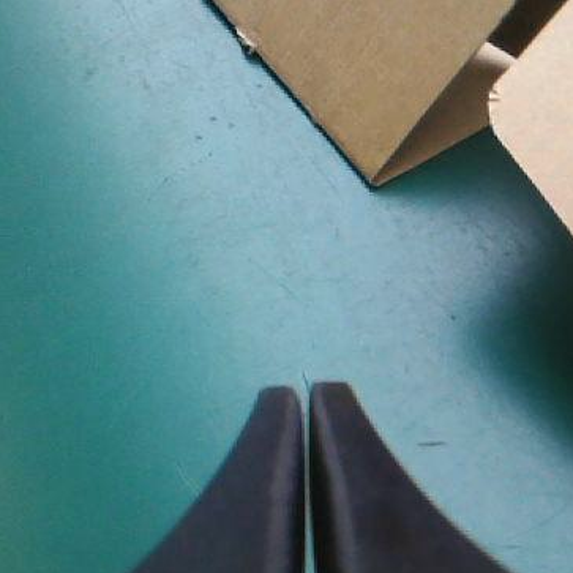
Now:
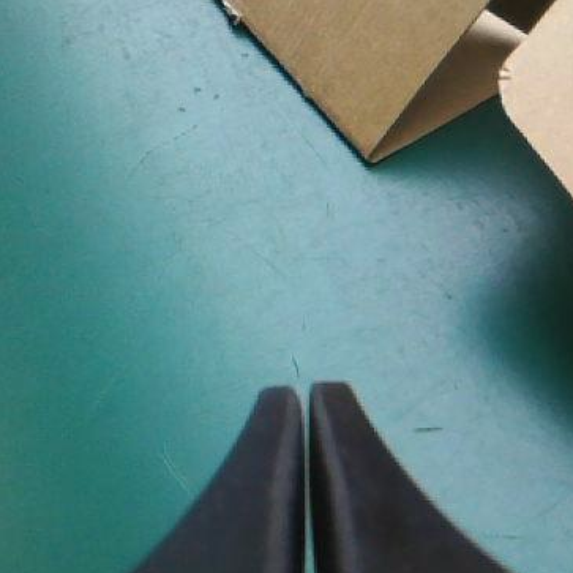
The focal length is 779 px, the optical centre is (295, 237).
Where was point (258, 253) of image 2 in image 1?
[269, 274]
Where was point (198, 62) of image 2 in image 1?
[213, 91]
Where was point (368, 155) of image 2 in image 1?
[372, 179]
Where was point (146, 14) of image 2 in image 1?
[163, 46]
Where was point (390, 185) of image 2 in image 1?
[396, 210]
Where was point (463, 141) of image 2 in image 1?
[466, 168]
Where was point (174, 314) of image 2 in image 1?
[189, 332]
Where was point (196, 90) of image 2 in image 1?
[212, 119]
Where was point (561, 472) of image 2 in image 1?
[559, 486]
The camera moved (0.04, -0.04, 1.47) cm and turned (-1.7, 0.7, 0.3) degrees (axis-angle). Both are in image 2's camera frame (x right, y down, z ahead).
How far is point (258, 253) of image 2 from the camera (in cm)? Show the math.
In image 1: (269, 274)
Lens distortion: small
Corrected for the turn = (269, 274) rotated by (1.7, -0.7, -0.3) degrees = (260, 251)
Parallax in x = 260 - 258 = 2 px, too small to triangulate
Depth ~ 31.2 cm
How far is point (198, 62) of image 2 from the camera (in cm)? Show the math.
In image 1: (213, 91)
Lens distortion: small
Corrected for the turn = (213, 91) rotated by (1.7, -0.7, -0.3) degrees = (202, 67)
Parallax in y = 67 - 62 = 5 px, too small to triangulate
Depth ~ 37.8 cm
